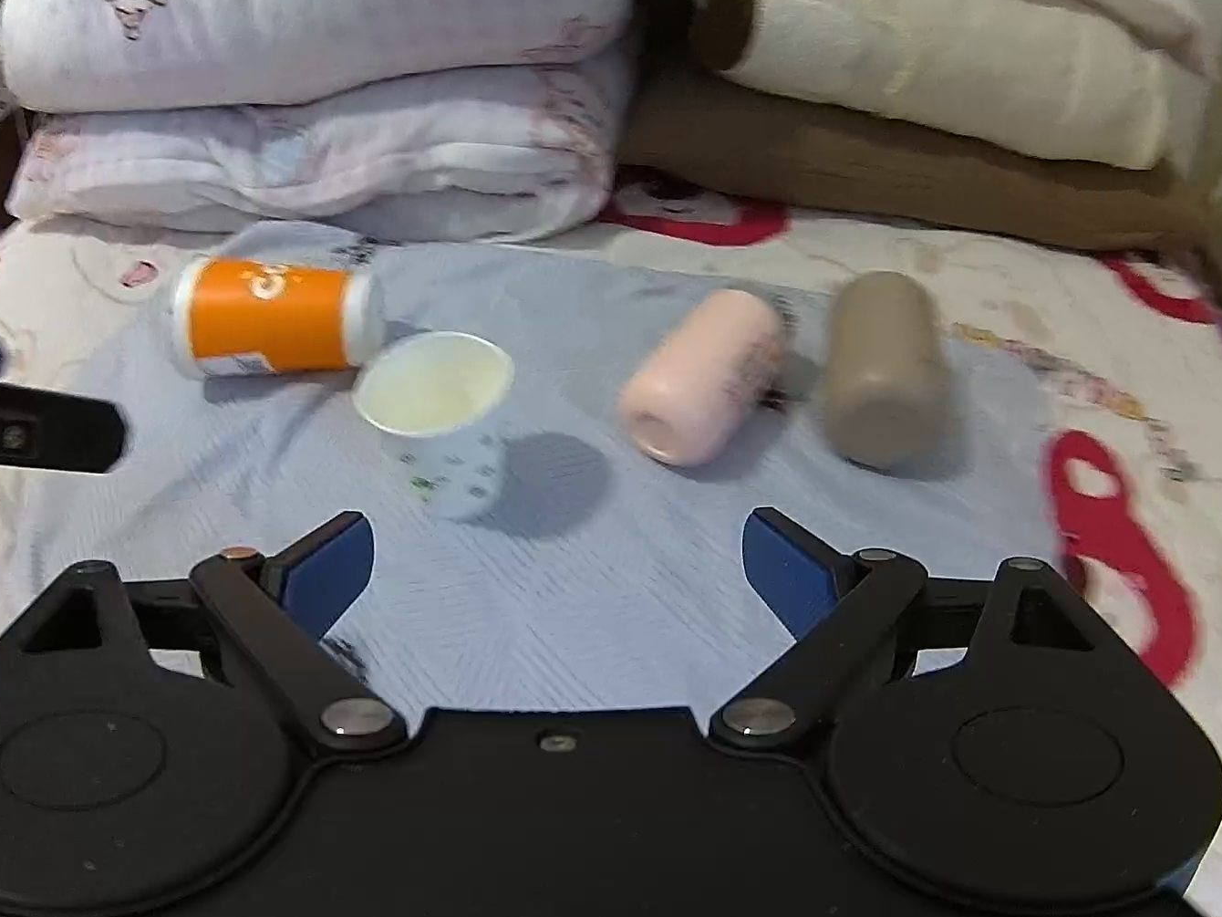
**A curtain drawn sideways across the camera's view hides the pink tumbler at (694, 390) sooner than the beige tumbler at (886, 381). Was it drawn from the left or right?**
Left

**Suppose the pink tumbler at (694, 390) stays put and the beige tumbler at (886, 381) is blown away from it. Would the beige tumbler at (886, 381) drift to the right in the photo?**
Yes

